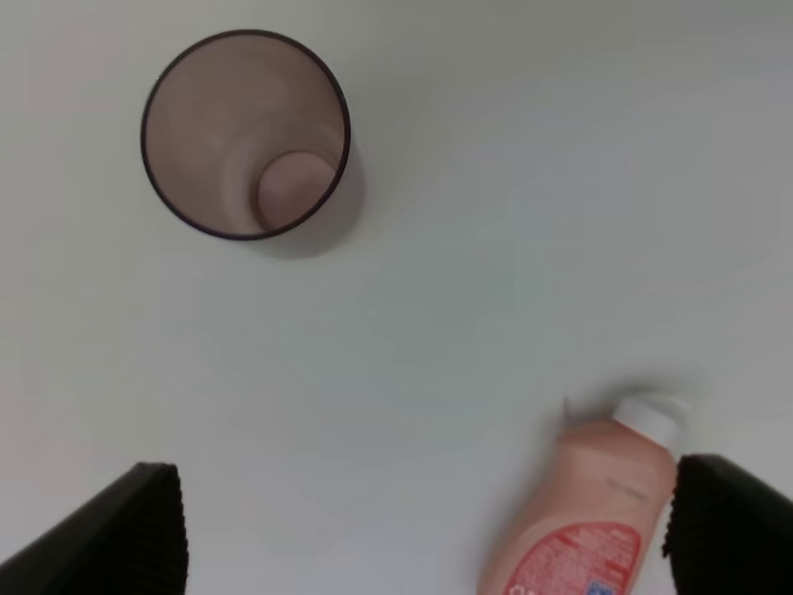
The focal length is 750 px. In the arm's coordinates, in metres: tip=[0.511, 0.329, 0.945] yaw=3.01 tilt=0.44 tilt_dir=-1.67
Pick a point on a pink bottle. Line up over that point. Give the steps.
Pink bottle: at (579, 542)
Spot straight below the gripper: (416, 384)
Offset right in the picture ≈ 0.065 m
Offset up in the picture ≈ -0.061 m
Picture right, in the arm's axes = (cos(yaw), sin(yaw)) = (cos(3.01), sin(3.01)) = (-0.991, 0.131)
Picture up, in the arm's axes = (-sin(yaw), cos(yaw)) = (-0.131, -0.991)
Move = offset right × picture right + offset up × picture up = 0.065 × (-0.991, 0.131) + (-0.061) × (-0.131, -0.991) = (-0.056, 0.069) m
Target = tip + move = (0.511, 0.329) + (-0.056, 0.069) = (0.455, 0.398) m
Length of the move = √((-0.056)² + 0.069²) = 0.089 m
Already lined up (within 0.02 m)? 0.089 ≥ 0.02, so no
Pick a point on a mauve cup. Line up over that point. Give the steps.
Mauve cup: at (245, 129)
Spot straight below the gripper: (416, 384)
Offset right in the picture ≈ -0.070 m
Offset up in the picture ≈ 0.108 m
Picture right, in the arm's axes = (cos(yaw), sin(yaw)) = (cos(3.01), sin(3.01)) = (-0.991, 0.131)
Picture up, in the arm's axes = (-sin(yaw), cos(yaw)) = (-0.131, -0.991)
Move = offset right × picture right + offset up × picture up = -0.070 × (-0.991, 0.131) + 0.108 × (-0.131, -0.991) = (0.055, -0.116) m
Target = tip + move = (0.511, 0.329) + (0.055, -0.116) = (0.566, 0.213) m
Length of the move = √(0.055² + (-0.116)²) = 0.128 m
Already lined up (within 0.02 m)? 0.128 ≥ 0.02, so no
